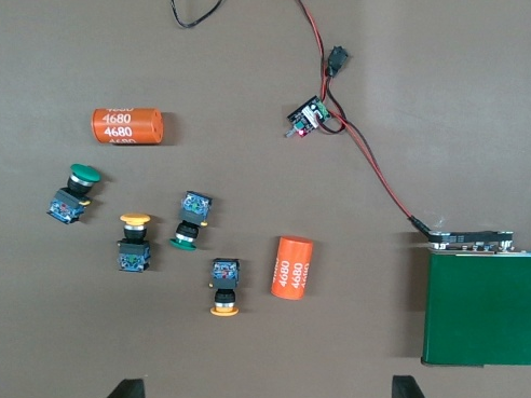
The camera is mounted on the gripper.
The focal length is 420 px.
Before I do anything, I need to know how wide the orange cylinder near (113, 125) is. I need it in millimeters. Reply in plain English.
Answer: The physical width of the orange cylinder near (113, 125) comes out to 44 mm.
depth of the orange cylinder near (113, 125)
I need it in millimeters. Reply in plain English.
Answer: Seen from the camera, the orange cylinder near (113, 125) lies at a depth of 536 mm.
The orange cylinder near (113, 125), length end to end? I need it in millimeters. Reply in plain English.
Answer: Judging from the image, the orange cylinder near (113, 125) is about 88 mm long.
